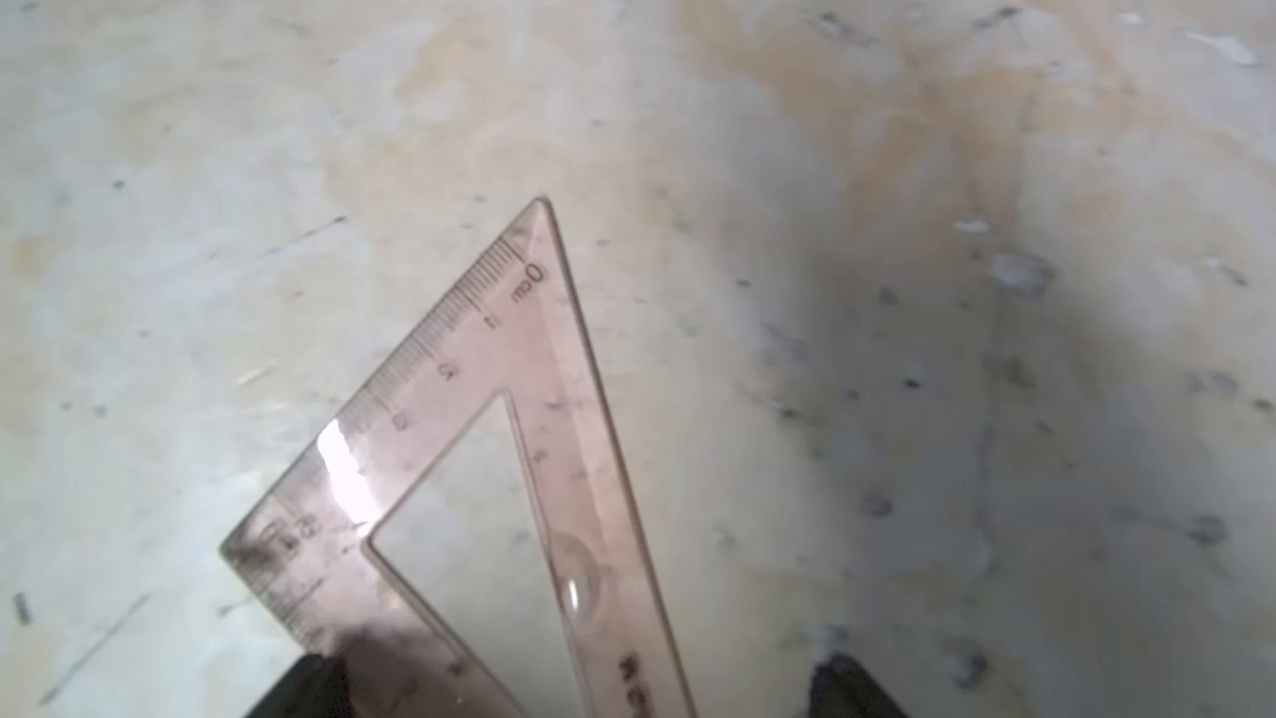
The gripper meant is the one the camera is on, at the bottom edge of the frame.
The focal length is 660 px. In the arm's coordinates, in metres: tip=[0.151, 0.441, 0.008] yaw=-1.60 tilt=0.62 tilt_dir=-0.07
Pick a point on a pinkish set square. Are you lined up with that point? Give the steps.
Pinkish set square: pixel (448, 368)
Where the gripper would land, going straight down: (569, 694)
Gap right in the picture ~ -0.019 m
Gap up in the picture ~ 0.043 m
Picture right, in the arm's axes = (cos(yaw), sin(yaw)) = (cos(-1.60), sin(-1.60)) = (-0.029, -1.000)
Picture up, in the arm's axes = (-sin(yaw), cos(yaw)) = (1.000, -0.029)
Move = gap right * picture right + gap up * picture up = -0.019 * (-0.029, -1.000) + 0.043 * (1.000, -0.029) = (0.044, 0.018) m
New position = tip + move = (0.151, 0.441) + (0.044, 0.018) = (0.195, 0.459) m
Length of the move = sqrt(0.044**2 + 0.018**2) = 0.048 m
Lined up (within 0.02 m)? 0.048 >= 0.02, so no
